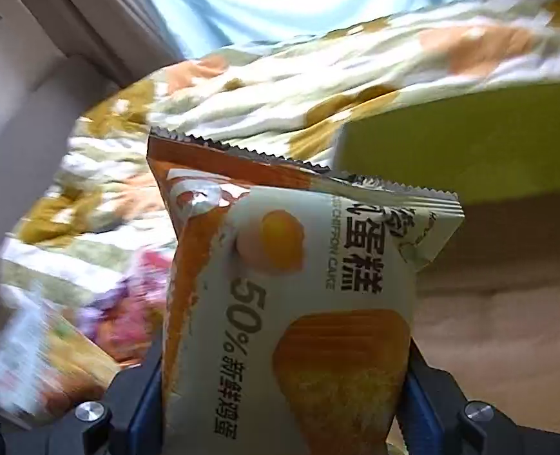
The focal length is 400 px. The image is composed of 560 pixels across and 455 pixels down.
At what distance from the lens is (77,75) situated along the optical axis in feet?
4.989

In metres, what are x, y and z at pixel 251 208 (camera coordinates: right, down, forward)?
(-0.007, -0.004, 0.089)

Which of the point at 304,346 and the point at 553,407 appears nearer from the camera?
the point at 304,346

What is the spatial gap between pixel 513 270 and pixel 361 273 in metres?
0.291

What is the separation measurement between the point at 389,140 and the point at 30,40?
1.763 m

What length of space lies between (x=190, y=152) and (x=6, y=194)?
1445 millimetres

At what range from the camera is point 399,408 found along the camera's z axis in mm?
90

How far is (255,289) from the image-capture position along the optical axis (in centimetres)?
8.6

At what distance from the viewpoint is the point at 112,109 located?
1.339 m

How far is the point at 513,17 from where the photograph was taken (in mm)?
831

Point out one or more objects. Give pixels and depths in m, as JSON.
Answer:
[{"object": "box", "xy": [473, 155], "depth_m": 0.343}]

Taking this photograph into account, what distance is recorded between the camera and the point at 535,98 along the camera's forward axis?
284mm

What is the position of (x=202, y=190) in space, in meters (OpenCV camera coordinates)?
(-0.019, -0.009, 0.094)

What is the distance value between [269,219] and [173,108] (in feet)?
4.341

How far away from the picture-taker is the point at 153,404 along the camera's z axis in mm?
79

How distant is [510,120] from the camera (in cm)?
30.8

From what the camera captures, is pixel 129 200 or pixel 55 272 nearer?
pixel 55 272
